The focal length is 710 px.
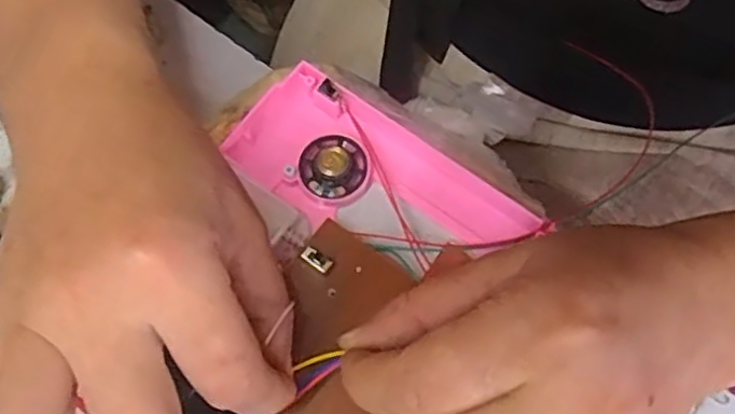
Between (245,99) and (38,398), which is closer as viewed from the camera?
(38,398)

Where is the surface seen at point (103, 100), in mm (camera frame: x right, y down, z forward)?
(-82, -33, 219)

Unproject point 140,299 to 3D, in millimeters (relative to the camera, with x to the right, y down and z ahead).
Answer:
(-60, 24, 186)

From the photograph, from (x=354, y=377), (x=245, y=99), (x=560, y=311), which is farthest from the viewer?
(x=245, y=99)

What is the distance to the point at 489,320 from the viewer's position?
0.188 m

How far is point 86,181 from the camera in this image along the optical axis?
20.3 centimetres

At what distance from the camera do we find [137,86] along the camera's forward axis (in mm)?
227

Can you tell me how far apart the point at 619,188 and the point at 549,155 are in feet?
0.138

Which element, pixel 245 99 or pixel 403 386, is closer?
pixel 403 386

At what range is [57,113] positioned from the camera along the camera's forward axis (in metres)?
0.222

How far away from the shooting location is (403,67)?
399mm

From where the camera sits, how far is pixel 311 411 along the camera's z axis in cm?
25.6

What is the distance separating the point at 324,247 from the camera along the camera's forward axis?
27.7cm

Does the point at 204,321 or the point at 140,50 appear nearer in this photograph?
the point at 204,321

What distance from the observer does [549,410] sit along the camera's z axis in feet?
0.598

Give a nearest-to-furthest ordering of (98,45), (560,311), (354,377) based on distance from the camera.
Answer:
(560,311) < (354,377) < (98,45)

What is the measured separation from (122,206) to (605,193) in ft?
0.919

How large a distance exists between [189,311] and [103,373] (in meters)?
0.027

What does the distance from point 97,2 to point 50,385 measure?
0.417 feet

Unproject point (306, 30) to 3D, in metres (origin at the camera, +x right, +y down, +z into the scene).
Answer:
(-0.040, -0.116, 0.466)

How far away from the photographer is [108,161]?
20.5 cm

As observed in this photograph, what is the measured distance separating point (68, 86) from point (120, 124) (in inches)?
0.98

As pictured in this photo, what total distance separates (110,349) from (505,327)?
0.342 ft
